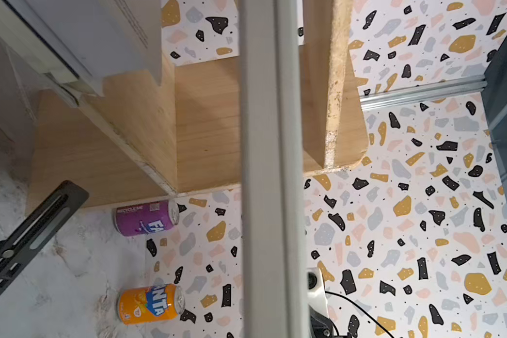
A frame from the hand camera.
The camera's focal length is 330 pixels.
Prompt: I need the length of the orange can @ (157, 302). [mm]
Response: The maximum extent of the orange can @ (157, 302) is roughly 120mm.

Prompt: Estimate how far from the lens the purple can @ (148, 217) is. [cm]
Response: The purple can @ (148, 217) lies at roughly 64cm from the camera.

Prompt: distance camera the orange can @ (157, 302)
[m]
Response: Looking through the camera, the orange can @ (157, 302) is about 0.61m away.

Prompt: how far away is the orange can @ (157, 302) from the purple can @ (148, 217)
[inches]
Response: The Euclidean distance from the purple can @ (148, 217) to the orange can @ (157, 302) measures 6in.

